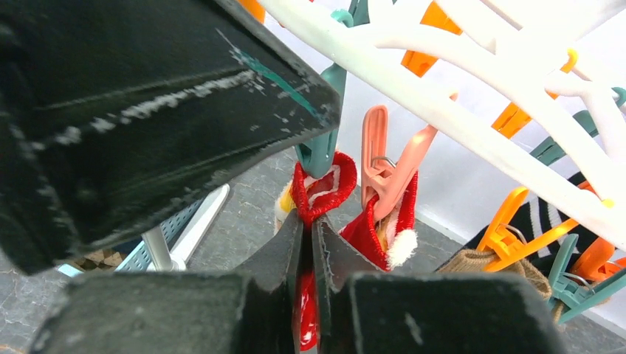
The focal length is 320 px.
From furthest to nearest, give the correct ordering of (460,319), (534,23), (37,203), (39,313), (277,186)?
(277,186) > (39,313) > (534,23) > (37,203) > (460,319)

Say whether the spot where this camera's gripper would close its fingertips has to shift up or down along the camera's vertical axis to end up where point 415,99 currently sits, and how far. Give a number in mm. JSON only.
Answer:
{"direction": "up", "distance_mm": 45}

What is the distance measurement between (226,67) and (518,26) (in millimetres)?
143

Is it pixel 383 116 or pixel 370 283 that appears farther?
pixel 383 116

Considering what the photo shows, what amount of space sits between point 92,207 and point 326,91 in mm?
67

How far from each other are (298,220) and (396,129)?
50.7cm

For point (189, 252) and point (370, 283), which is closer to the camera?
point (370, 283)

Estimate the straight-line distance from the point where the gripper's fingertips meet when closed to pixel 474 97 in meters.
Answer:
0.442

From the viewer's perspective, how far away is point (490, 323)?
0.031 metres

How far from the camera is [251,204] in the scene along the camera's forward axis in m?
0.607

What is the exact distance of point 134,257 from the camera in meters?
0.437

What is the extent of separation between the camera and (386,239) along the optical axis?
0.165 m

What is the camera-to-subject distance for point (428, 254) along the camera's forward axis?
609 mm

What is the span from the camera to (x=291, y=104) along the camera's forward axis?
9.1 centimetres

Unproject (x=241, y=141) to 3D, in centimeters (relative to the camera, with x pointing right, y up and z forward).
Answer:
(-1.9, 1.0, 8.5)

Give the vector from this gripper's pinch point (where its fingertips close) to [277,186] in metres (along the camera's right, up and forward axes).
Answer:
(-0.067, -0.001, 0.494)

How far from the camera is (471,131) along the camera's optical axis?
0.399ft

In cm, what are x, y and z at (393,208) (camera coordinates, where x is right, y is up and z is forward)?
(4.0, -1.5, 15.8)

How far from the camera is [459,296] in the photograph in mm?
32

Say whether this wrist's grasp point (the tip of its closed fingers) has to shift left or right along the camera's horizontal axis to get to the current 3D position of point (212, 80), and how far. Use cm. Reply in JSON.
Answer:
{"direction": "left", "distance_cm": 2.2}

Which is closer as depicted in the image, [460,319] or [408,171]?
[460,319]

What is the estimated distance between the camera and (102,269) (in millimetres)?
477

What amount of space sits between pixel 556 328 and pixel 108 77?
0.256ft

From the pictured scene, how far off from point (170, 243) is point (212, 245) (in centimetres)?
6.8

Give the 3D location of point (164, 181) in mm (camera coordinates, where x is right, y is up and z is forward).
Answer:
(-34, -1, 74)

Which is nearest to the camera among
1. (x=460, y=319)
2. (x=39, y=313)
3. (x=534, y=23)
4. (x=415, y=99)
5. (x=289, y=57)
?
(x=460, y=319)

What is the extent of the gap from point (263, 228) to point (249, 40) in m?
0.524
